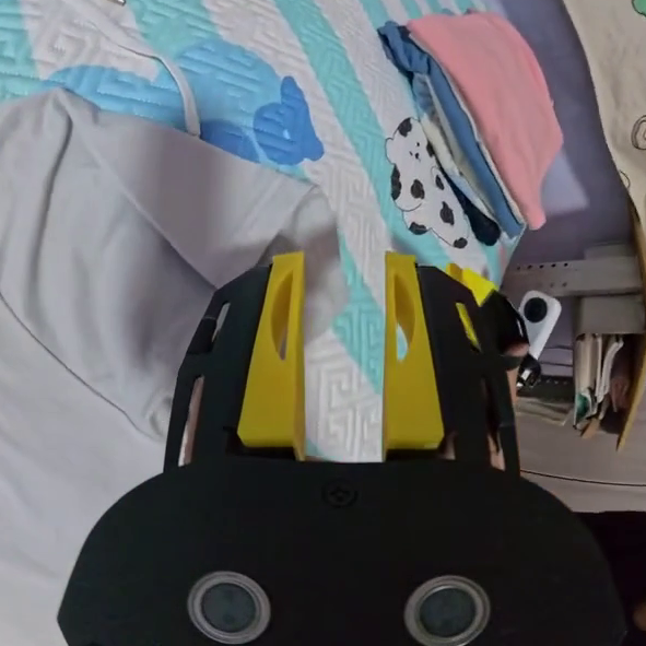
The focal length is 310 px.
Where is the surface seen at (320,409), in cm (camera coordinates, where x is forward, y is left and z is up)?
(27.5, 0.3, -7.8)

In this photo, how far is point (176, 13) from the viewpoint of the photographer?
0.140 m

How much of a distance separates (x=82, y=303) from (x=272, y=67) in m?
0.239

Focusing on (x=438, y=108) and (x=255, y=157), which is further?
(x=438, y=108)

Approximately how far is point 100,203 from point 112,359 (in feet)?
0.299

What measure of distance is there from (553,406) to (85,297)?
137.3 cm

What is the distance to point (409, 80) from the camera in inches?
12.96

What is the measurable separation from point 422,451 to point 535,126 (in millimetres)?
569

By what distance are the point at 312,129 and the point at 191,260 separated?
6.53 inches

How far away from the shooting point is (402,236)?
343 mm

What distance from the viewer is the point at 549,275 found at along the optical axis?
69.5cm

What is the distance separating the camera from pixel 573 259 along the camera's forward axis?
2.664 feet

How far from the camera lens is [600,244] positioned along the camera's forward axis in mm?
686

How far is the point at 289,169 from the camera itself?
233mm

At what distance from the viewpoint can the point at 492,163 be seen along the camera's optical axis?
1.088 ft

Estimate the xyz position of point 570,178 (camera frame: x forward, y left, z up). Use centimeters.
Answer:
(64.3, -72.7, 38.5)

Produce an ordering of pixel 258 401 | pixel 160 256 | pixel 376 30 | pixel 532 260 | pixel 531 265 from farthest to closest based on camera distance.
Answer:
pixel 532 260, pixel 531 265, pixel 376 30, pixel 160 256, pixel 258 401

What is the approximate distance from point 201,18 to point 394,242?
0.973 feet

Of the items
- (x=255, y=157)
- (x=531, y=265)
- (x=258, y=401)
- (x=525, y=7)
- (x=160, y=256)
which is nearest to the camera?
(x=258, y=401)

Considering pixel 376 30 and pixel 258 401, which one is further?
pixel 376 30

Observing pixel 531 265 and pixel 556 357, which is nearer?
pixel 531 265

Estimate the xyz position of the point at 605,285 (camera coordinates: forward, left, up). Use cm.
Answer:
(55.9, -69.5, 5.1)

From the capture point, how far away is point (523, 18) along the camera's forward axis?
372 millimetres
